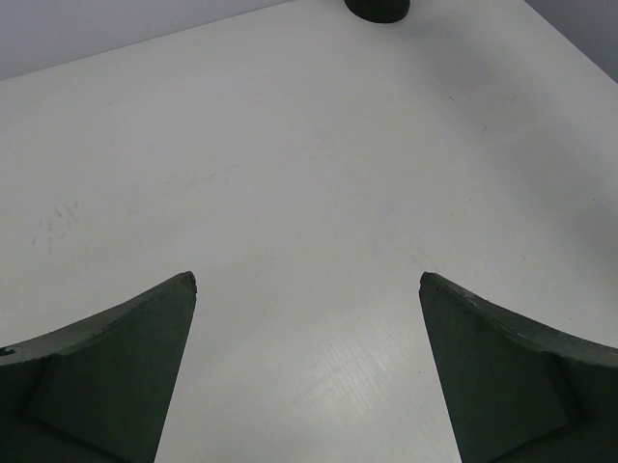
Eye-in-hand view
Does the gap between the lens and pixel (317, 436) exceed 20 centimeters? Yes
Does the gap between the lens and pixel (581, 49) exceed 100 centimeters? No
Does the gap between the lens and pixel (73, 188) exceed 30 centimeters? Yes
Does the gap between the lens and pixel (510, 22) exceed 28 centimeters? Yes
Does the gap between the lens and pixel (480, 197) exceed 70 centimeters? No
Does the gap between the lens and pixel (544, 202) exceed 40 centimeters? Yes
